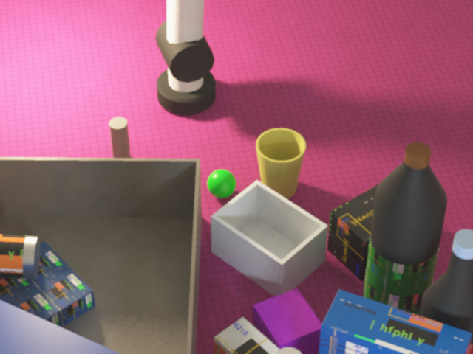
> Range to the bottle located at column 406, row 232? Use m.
1.44 meters
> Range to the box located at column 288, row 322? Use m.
1.54 meters
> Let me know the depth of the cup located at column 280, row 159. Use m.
1.78 meters
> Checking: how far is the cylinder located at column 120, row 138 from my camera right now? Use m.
1.78 meters
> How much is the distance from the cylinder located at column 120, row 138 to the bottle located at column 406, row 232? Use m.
0.53 meters
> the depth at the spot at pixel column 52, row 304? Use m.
1.58 meters
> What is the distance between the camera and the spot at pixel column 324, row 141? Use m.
1.86 meters
